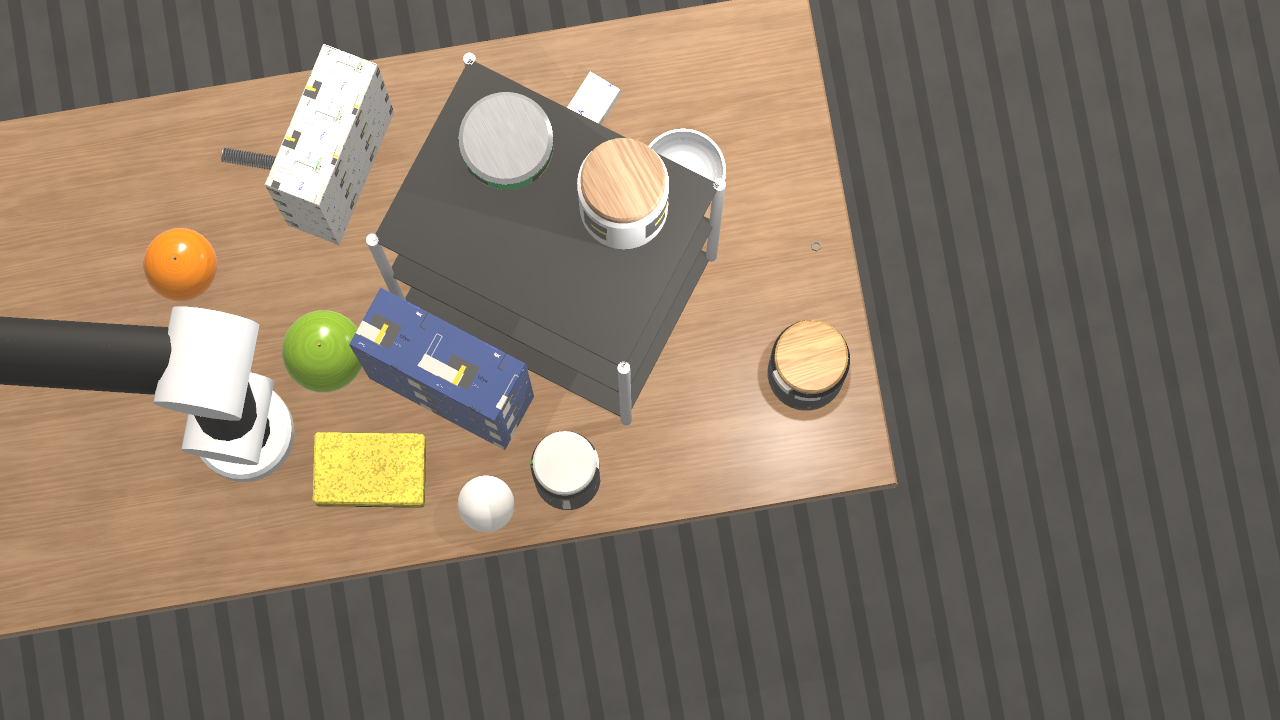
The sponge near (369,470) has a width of 7 cm.
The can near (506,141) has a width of 8 cm.
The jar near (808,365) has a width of 8 cm.
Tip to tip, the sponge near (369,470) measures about 11 cm.
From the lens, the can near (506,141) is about 281 cm away.
